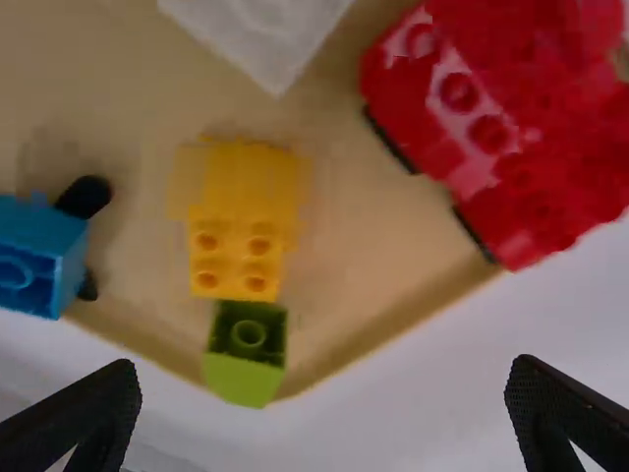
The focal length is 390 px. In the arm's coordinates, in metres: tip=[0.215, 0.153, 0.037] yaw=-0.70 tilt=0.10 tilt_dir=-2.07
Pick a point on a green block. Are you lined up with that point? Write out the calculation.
Green block: pixel (246, 351)
Spot straight below the gripper: (320, 236)
Offset right in the picture: about -0.030 m
Offset up in the picture: about -0.038 m
Picture right, in the arm's axes = (cos(yaw), sin(yaw)) = (cos(-0.70), sin(-0.70)) = (0.765, -0.644)
Picture up, in the arm's axes = (-sin(yaw), cos(yaw)) = (0.644, 0.765)
Move = offset right * picture right + offset up * picture up = -0.030 * (0.765, -0.644) + (-0.038) * (0.644, 0.765) = (-0.047, -0.010) m
Target = tip + move = (0.215, 0.153) + (-0.047, -0.010) = (0.168, 0.143) m
Distance to move = sqrt((-0.047)^2 + (-0.010)^2) = 0.048 m
Lined up (within 0.02 m)? 0.048 >= 0.02, so no
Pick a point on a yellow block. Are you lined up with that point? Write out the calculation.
Yellow block: pixel (242, 212)
Spot straight below the gripper: (320, 236)
Offset right in the picture: about -0.025 m
Offset up in the picture: about 0.022 m
Picture right, in the arm's axes = (cos(yaw), sin(yaw)) = (cos(-0.70), sin(-0.70)) = (0.765, -0.644)
Picture up, in the arm's axes = (-sin(yaw), cos(yaw)) = (0.644, 0.765)
Move = offset right * picture right + offset up * picture up = -0.025 * (0.765, -0.644) + 0.022 * (0.644, 0.765) = (-0.005, 0.033) m
Target = tip + move = (0.215, 0.153) + (-0.005, 0.033) = (0.210, 0.186) m
Distance to move = sqrt((-0.005)^2 + 0.033^2) = 0.033 m
Lined up (within 0.02 m)? 0.033 >= 0.02, so no
